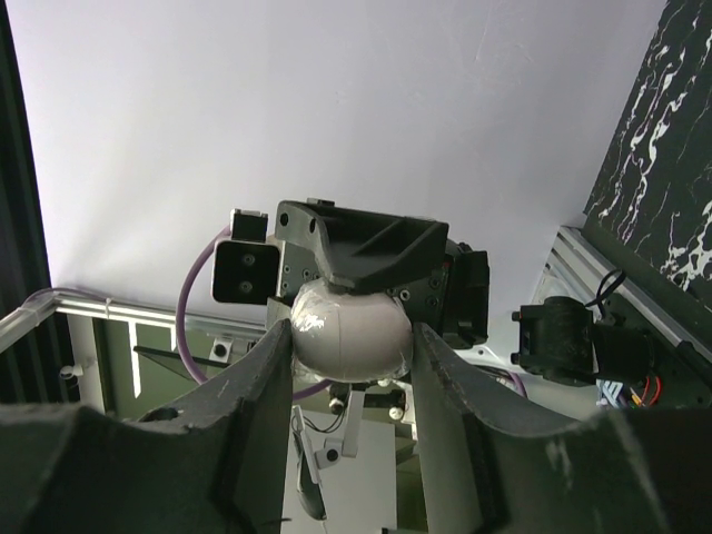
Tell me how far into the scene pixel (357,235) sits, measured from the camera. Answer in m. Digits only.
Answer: 0.227
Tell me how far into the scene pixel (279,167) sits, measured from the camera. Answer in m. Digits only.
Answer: 0.727
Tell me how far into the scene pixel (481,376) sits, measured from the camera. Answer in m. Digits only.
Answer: 0.093
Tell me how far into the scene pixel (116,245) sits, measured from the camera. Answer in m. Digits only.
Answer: 0.812
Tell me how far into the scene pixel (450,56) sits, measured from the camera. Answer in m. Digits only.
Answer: 0.637
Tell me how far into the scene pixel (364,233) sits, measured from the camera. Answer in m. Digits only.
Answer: 0.227
